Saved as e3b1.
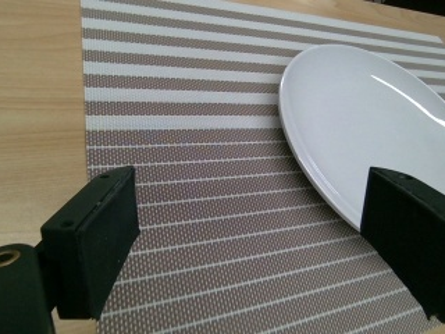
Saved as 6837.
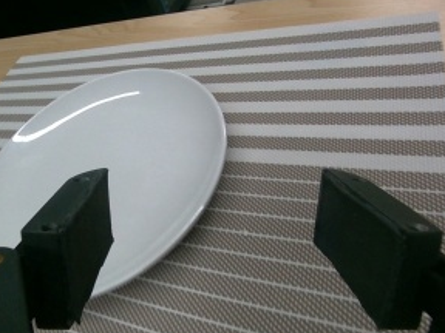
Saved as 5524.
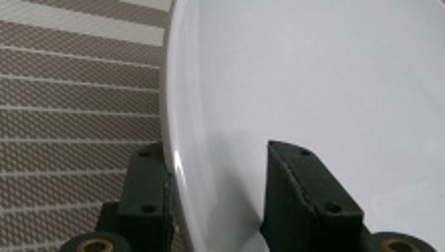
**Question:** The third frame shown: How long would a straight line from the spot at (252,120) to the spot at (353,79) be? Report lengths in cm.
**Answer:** 7.0cm.

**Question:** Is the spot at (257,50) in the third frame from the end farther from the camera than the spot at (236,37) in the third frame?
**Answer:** Yes.

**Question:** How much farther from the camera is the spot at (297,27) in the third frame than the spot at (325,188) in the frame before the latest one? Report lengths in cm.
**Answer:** 7.8cm.

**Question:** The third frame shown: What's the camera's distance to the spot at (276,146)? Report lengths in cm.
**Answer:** 10.1cm.

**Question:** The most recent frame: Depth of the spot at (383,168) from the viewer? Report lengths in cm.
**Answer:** 18.2cm.

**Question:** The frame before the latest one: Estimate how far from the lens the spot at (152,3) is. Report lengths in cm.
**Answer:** 132.2cm.

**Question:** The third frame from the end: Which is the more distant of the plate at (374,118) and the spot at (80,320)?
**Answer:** The plate at (374,118).

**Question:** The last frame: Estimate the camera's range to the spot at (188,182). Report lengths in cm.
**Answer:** 9.0cm.

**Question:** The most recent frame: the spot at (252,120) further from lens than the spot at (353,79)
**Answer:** No.

